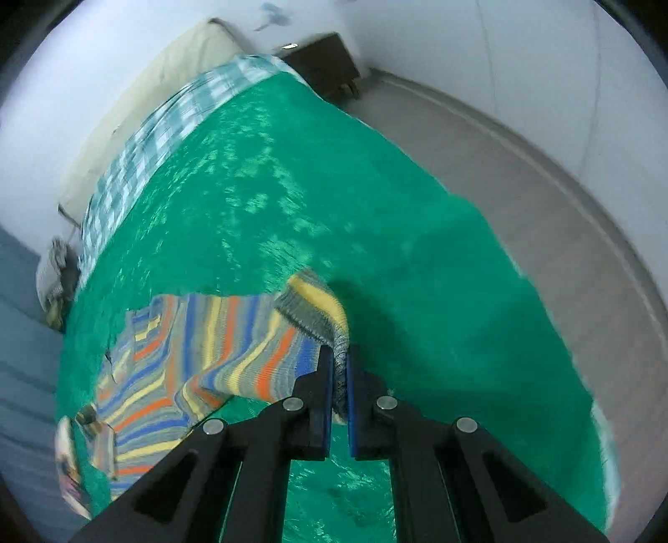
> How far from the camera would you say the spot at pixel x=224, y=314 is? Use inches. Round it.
9 inches
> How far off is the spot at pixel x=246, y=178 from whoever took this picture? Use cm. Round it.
32 centimetres
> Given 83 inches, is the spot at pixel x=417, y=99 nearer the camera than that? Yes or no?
yes
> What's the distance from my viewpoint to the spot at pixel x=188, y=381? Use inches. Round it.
9 inches
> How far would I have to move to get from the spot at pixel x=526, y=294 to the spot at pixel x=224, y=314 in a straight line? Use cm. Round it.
25 centimetres
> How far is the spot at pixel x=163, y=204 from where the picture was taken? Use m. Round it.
0.49 metres
